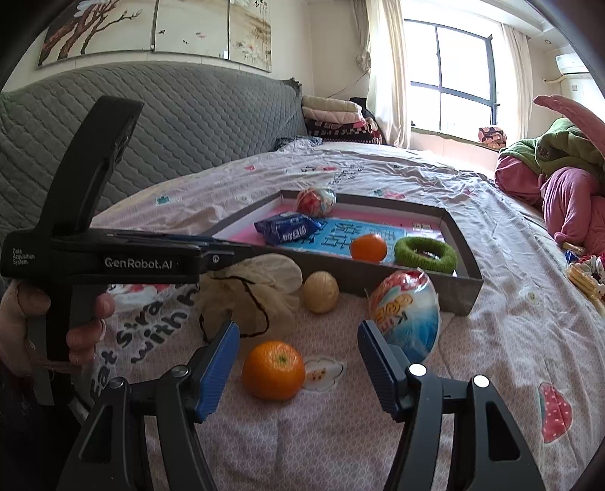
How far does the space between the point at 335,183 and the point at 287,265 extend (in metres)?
0.430

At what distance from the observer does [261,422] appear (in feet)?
0.370

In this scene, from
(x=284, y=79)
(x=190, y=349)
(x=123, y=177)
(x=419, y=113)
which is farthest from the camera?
(x=419, y=113)

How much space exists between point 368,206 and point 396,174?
0.373 metres

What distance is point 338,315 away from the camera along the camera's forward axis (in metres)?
0.183

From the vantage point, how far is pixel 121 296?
20.1 cm

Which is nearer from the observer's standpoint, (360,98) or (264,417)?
(264,417)

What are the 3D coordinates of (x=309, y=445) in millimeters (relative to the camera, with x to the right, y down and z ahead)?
(5, 100, 99)

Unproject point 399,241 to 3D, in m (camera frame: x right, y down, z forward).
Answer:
(0.110, -0.026, 0.242)

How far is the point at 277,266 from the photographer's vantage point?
0.565ft

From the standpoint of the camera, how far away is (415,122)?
2.557 m

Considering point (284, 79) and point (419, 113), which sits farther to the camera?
point (419, 113)

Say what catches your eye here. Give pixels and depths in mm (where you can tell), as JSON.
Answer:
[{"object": "tan ball", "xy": [321, 291], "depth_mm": 179}, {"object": "shallow grey box", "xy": [458, 293], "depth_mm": 162}, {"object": "grey quilted headboard", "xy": [170, 125], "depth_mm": 670}, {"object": "blue snack pack", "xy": [287, 230], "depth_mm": 283}, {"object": "wrapped toy egg", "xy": [316, 201], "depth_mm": 340}, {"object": "green ring", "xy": [425, 253]}]

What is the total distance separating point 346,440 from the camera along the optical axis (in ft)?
0.333

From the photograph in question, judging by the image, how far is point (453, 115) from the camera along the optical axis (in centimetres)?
229.3

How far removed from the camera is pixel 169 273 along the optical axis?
0.101 metres

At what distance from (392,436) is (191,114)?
1101 millimetres

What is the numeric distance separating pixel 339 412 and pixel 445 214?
331 mm
